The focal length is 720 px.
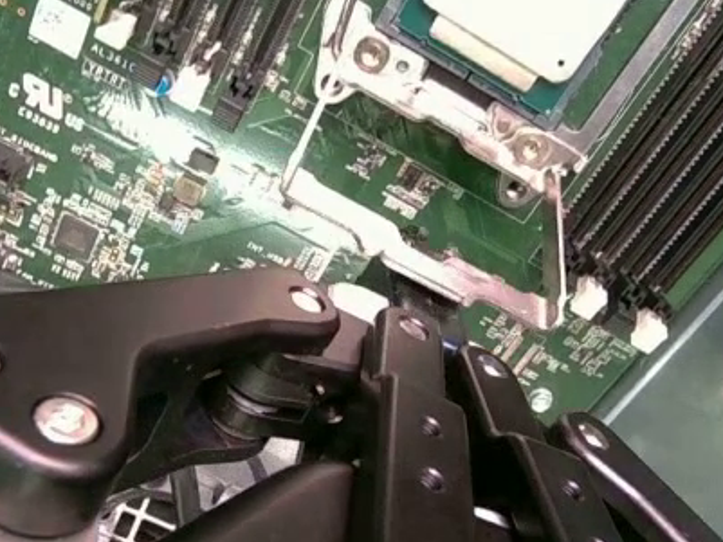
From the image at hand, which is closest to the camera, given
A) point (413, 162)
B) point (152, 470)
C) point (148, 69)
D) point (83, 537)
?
point (83, 537)

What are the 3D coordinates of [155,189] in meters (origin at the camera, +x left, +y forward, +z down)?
(0.057, 0.198, -0.022)

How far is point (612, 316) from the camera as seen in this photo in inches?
7.46

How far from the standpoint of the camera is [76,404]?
72 mm

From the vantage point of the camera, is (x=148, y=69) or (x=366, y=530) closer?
(x=366, y=530)

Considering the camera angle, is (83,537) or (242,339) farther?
(242,339)

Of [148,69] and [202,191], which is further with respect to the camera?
[202,191]

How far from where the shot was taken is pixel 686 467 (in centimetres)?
18.0

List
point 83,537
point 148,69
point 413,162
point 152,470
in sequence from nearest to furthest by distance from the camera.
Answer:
point 83,537 → point 152,470 → point 148,69 → point 413,162

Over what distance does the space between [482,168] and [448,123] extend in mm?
17

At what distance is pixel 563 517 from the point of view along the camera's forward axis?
0.089 m

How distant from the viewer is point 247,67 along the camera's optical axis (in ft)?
0.579

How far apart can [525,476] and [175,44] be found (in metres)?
0.127

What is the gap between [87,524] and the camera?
70 mm

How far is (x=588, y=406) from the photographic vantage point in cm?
22.3

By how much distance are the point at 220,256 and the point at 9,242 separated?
62 mm

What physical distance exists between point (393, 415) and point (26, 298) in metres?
0.048

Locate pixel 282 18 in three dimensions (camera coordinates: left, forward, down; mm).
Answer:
(19, 177, -61)

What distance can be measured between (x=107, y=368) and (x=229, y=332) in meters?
0.023

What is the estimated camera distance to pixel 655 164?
0.188 m

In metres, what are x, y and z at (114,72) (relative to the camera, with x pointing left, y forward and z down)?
(0.063, 0.186, -0.051)

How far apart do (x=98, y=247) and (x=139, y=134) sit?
0.037 meters

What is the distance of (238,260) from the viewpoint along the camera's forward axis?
0.206 meters
